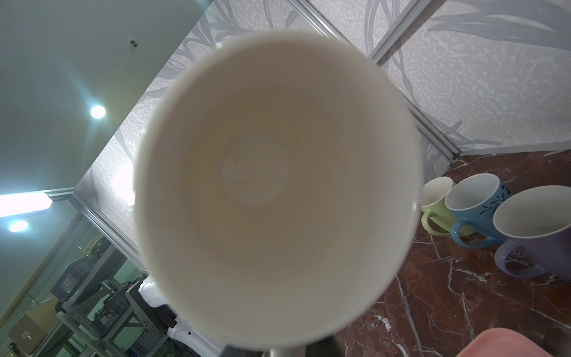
One statement says the pink tray @ [498, 342] is right of the image centre; another says it is left. Which should be accepted, the second or the first?
Answer:
the first
If you counted objects on each side of the photo's vertical midline, which side's count, left or right, would include the handle @ [504, 248]?
Answer:
right
From the viewpoint of someone looking back toward the camera, is the handle @ [504, 248] on their left or right?
Answer:
left
Which half of the photo could be discarded by mistake without losing the part of the pink tray @ [498, 342], right or left?
Answer:
left
